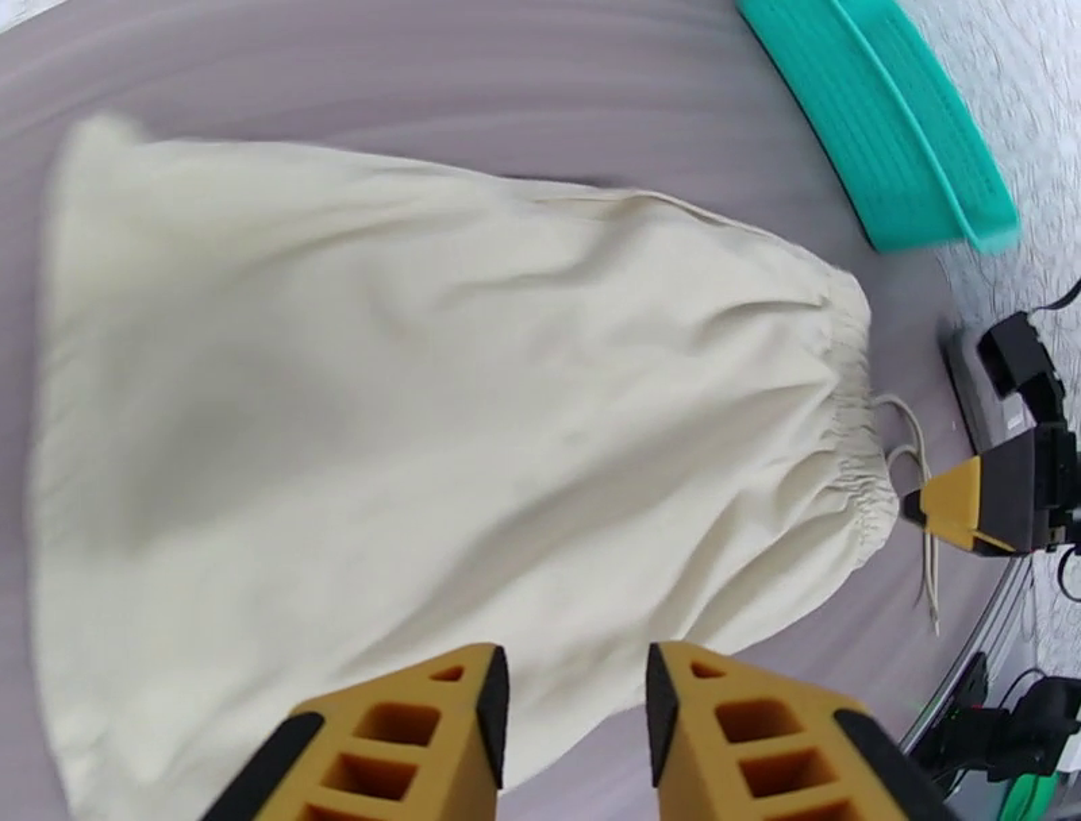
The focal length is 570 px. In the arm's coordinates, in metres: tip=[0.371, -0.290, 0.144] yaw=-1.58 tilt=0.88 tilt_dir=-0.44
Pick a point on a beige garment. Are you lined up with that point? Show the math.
Beige garment: pixel (380, 412)
Going straight down, the gripper lands at: (406, 613)
Gap right in the picture ≈ -0.015 m
Gap up in the picture ≈ 0.080 m
Picture right, in the arm's axes = (cos(yaw), sin(yaw)) = (cos(-1.58), sin(-1.58)) = (-0.009, -1.000)
Picture up, in the arm's axes = (-sin(yaw), cos(yaw)) = (1.000, -0.009)
Move = gap right × picture right + gap up × picture up = -0.015 × (-0.009, -1.000) + 0.080 × (1.000, -0.009) = (0.080, 0.014) m
Target = tip + move = (0.371, -0.290) + (0.080, 0.014) = (0.451, -0.276) m
Length of the move = √(0.080² + 0.014²) = 0.081 m
Lined up (within 0.02 m)? 0.081 ≥ 0.02, so no
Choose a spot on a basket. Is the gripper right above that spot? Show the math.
Basket: pixel (891, 120)
Going straight down, the gripper lands at: (406, 613)
Gap right in the picture ≈ 0.300 m
Gap up in the picture ≈ 0.326 m
Picture right, in the arm's axes = (cos(yaw), sin(yaw)) = (cos(-1.58), sin(-1.58)) = (-0.009, -1.000)
Picture up, in the arm's axes = (-sin(yaw), cos(yaw)) = (1.000, -0.009)
Move = gap right × picture right + gap up × picture up = 0.300 × (-0.009, -1.000) + 0.326 × (1.000, -0.009) = (0.323, -0.303) m
Target = tip + move = (0.371, -0.290) + (0.323, -0.303) = (0.694, -0.593) m
Length of the move = √(0.323² + (-0.303)²) = 0.443 m
Lined up (within 0.02 m)? 0.443 ≥ 0.02, so no
